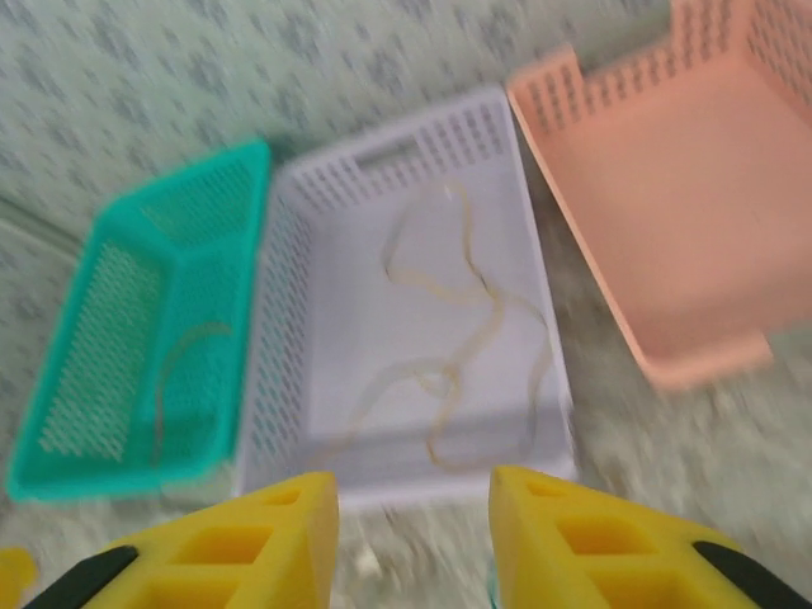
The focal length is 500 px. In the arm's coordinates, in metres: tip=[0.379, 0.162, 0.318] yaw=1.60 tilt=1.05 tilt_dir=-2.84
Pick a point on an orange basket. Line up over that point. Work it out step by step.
Orange basket: at (673, 152)
Going straight down, the gripper lands at: (606, 569)
Gap right in the picture ≈ 0.125 m
Gap up in the picture ≈ 0.313 m
Picture right, in the arm's axes = (cos(yaw), sin(yaw)) = (cos(1.60), sin(1.60)) = (-0.029, 1.000)
Picture up, in the arm's axes = (-sin(yaw), cos(yaw)) = (-1.000, -0.029)
Move = gap right × picture right + gap up × picture up = 0.125 × (-0.029, 1.000) + 0.313 × (-1.000, -0.029) = (-0.317, 0.116) m
New position = tip + move = (0.379, 0.162) + (-0.317, 0.116) = (0.062, 0.278) m
Length of the move = √((-0.317)² + 0.116²) = 0.338 m
Lined up to begin with (within 0.02 m)? 0.338 ≥ 0.02, so no
